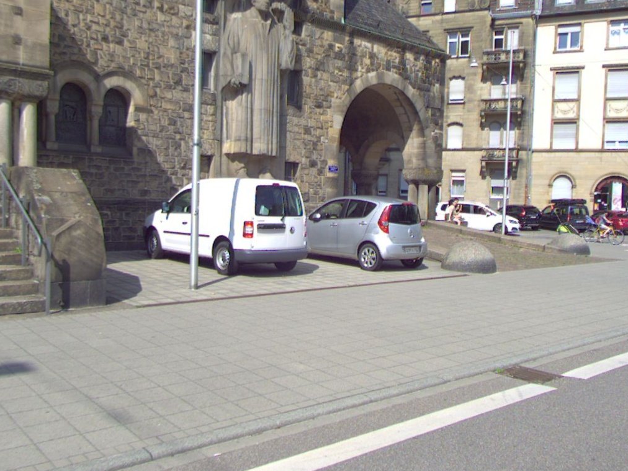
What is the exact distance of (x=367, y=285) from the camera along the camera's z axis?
36.7 feet

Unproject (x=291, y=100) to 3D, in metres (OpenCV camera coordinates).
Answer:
(-0.68, -3.95, 18.53)

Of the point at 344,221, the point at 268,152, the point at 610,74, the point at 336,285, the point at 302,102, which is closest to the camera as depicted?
the point at 336,285

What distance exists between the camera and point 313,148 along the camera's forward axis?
62.0 ft

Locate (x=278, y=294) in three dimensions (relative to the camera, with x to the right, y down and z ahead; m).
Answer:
(-0.57, 0.89, 9.76)

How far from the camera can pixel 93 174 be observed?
1435cm

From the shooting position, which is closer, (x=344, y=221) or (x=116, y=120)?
(x=344, y=221)

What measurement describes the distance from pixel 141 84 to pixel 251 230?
19.3ft

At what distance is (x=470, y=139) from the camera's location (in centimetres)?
4896

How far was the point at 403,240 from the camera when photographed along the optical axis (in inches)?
532

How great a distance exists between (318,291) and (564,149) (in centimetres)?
4109

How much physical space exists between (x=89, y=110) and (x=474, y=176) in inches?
1534

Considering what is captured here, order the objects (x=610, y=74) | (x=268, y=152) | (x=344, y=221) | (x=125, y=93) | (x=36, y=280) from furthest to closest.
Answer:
1. (x=610, y=74)
2. (x=268, y=152)
3. (x=125, y=93)
4. (x=344, y=221)
5. (x=36, y=280)

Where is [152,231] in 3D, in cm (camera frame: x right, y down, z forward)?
(-362, -10, 1363)

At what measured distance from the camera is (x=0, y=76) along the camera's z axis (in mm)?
9590

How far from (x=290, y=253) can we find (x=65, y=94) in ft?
22.7

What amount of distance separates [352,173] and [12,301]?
1893 centimetres

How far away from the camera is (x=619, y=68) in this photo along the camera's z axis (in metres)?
44.8

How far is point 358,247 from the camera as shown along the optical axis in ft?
44.9

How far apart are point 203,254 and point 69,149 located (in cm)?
444

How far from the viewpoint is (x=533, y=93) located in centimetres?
4696

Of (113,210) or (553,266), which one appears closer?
(113,210)

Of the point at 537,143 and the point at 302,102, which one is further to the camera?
the point at 537,143
